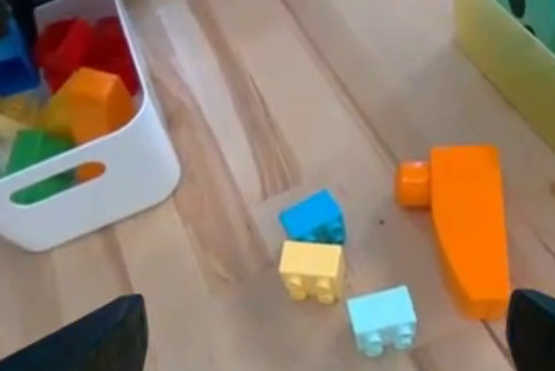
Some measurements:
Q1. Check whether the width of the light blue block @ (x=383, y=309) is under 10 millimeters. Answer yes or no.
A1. No

